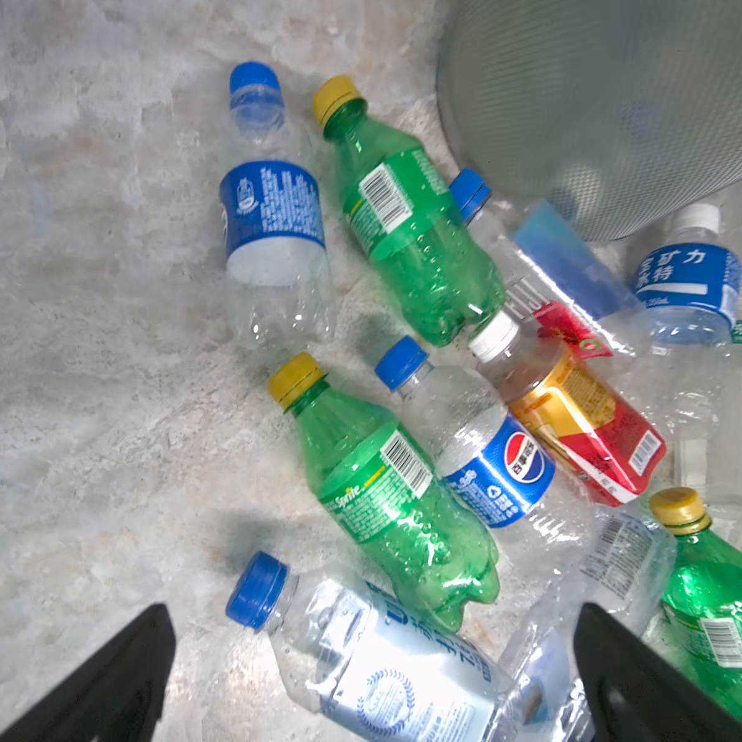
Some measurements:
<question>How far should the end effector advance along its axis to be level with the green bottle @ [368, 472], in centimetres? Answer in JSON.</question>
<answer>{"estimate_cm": 10.4}</answer>
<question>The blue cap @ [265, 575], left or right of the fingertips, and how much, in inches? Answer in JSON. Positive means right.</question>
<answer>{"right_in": -2.1}</answer>
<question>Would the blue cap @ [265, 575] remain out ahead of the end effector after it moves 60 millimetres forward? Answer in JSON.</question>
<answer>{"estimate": true}</answer>
